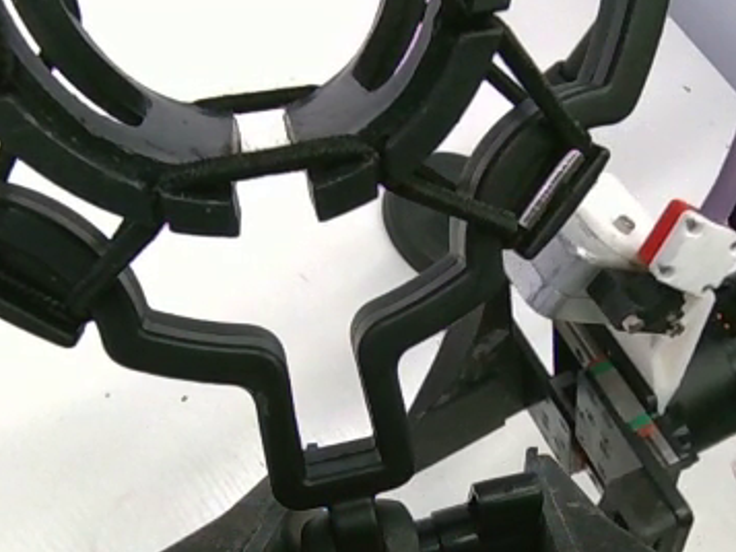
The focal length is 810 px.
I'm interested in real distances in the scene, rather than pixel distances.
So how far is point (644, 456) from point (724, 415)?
59 mm
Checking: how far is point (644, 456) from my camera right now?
229 mm
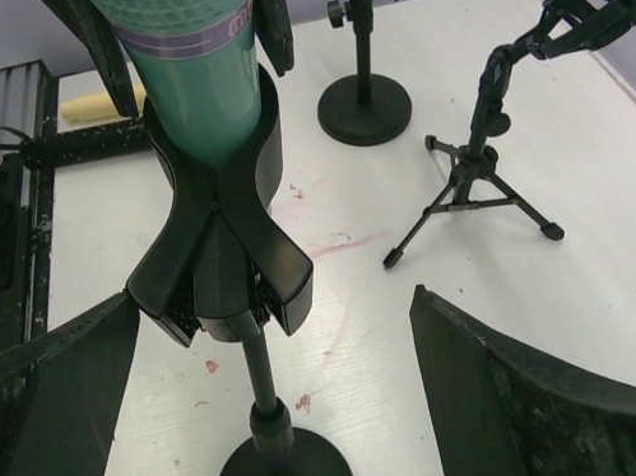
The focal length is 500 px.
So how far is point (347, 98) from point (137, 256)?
315 mm
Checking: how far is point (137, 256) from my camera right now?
530 mm
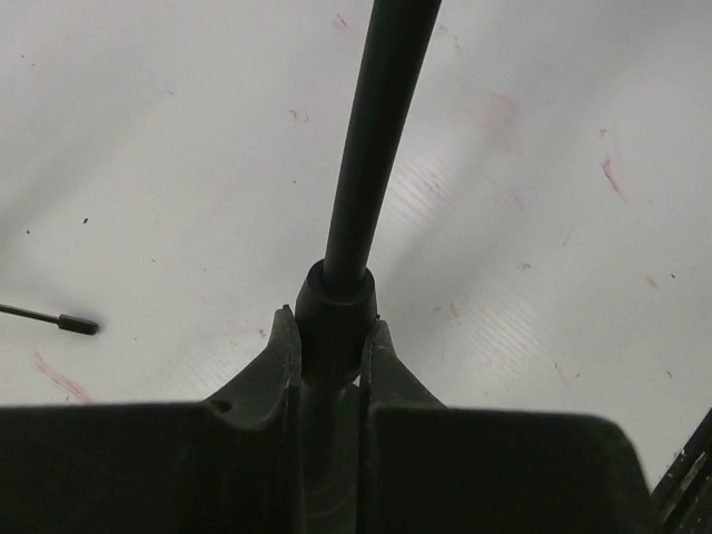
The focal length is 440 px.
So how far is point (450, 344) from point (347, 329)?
191 mm
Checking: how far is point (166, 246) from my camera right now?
296 mm
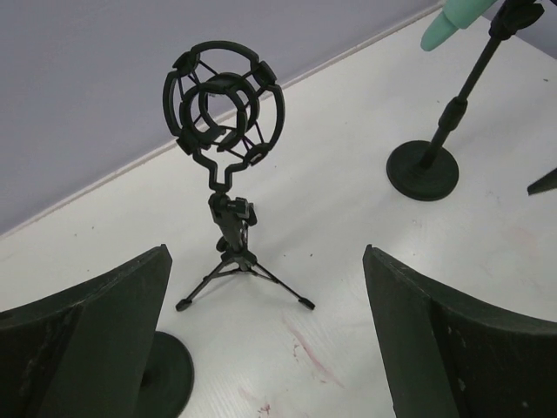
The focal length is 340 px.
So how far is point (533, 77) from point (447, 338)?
762 mm
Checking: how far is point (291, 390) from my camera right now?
406 mm
